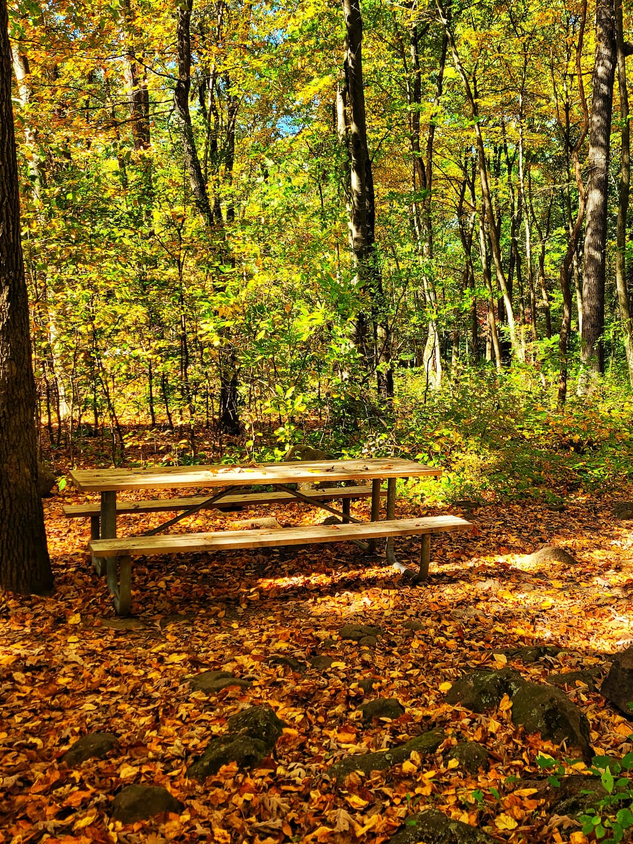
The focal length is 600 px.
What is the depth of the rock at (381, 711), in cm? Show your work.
Edge pixels: (362, 714), (404, 707)
Actual size ≈ 24.5 cm
Apparent size = √((404 − 362)² + (714 − 707)²) = 43 px
Distance from the camera = focal length × actual size / apparent size = 600 × 24.5 / 43 = 341.9 cm
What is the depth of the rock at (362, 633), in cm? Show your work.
Edge pixels: (339, 630), (378, 636)
Actual size ≈ 29.1 cm
Apparent size = √((378 − 339)² + (636 − 630)²) = 39 px
Distance from the camera = focal length × actual size / apparent size = 600 × 29.1 / 39 = 447.7 cm
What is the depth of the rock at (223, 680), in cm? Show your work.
Edge pixels: (190, 690), (247, 681)
Actual size ≈ 34.6 cm
Apparent size = √((247 − 190)² + (690 − 681)²) = 58 px
Distance from the camera = focal length × actual size / apparent size = 600 × 34.6 / 58 = 357.9 cm
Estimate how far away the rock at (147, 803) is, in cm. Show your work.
Edge pixels: (111, 814), (177, 799)
Actual size ≈ 28.4 cm
Apparent size = √((177 − 111)² + (814 − 799)²) = 68 px
Distance from the camera = focal length × actual size / apparent size = 600 × 28.4 / 68 = 250.6 cm
